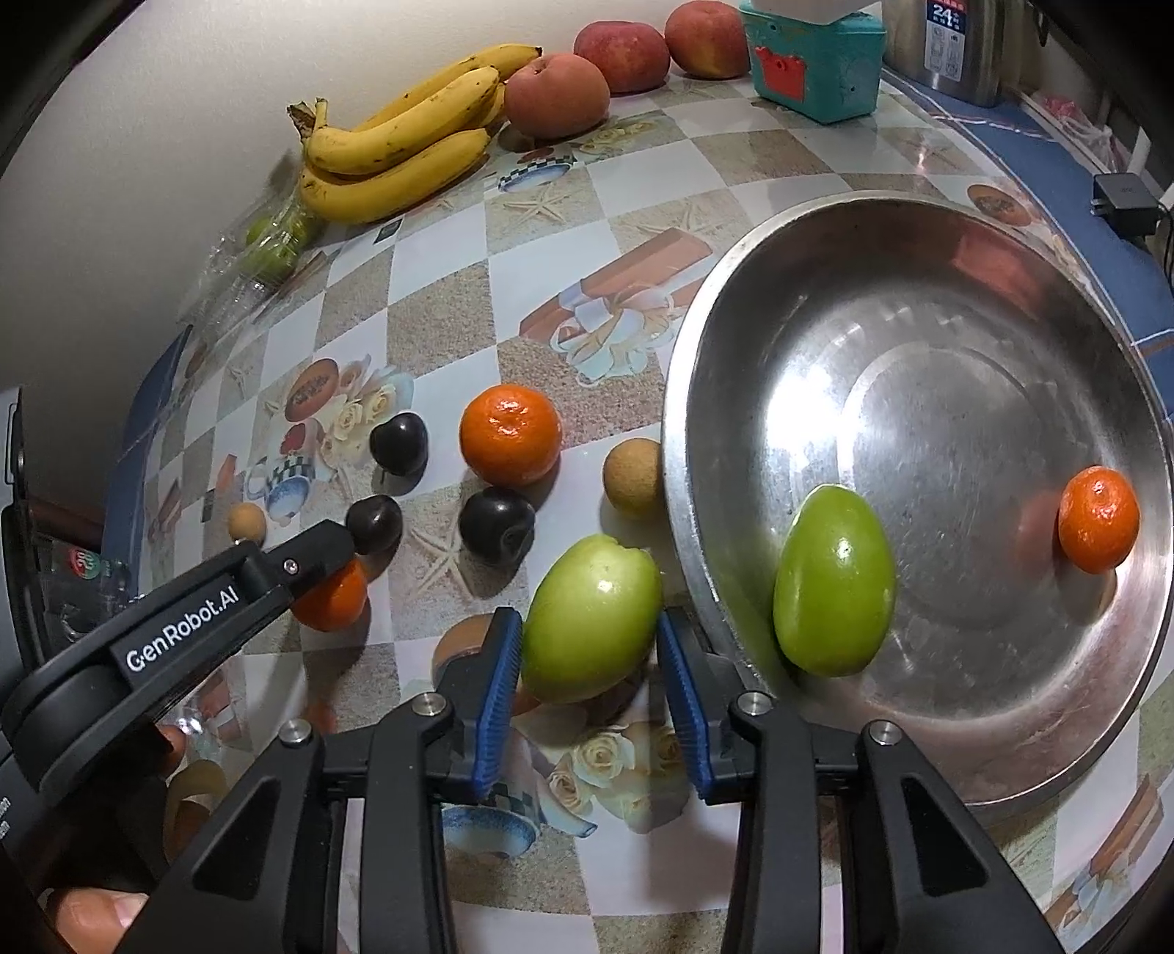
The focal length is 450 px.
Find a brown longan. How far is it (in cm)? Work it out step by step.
Position in the image: (633, 475)
Edge pixels: (629, 438), (636, 521)
Size in the image = √((636 − 629)² + (521 − 438)²) = 83 px
Real size ≈ 2.7 cm
Distance from the camera = focal length × real size / size in the image = 450 × 2.7 / 83 = 14.6 cm
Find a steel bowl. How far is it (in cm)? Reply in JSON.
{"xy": [734, 309], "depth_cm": 13.8}
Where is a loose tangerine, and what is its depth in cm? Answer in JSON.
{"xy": [511, 435], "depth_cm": 14.7}
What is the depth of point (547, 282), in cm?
19.7
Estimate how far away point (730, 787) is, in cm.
6.4
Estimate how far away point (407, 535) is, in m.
0.185
